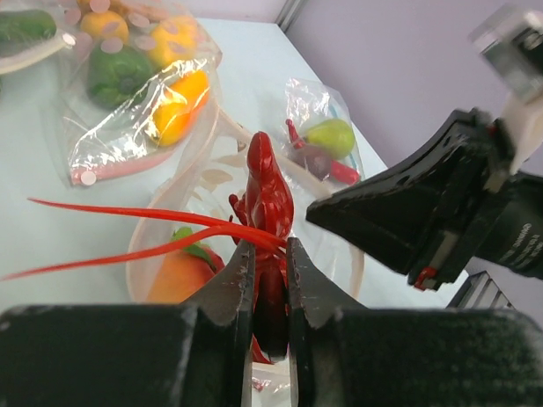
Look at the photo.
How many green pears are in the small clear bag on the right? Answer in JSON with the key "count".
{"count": 1}
how much further is the green pear at (x=328, y=136) than the surface at (x=369, y=233) from the cam
14.0in
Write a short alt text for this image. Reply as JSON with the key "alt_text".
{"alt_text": "A black gripper holding a red toy lobster above a pale container, with bags of toy produce on the table behind"}
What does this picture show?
A black robotic gripper holds a shiny red toy lobster with long feelers over a pale container, while clear bags of toy fruit and vegetables lie on a light table.
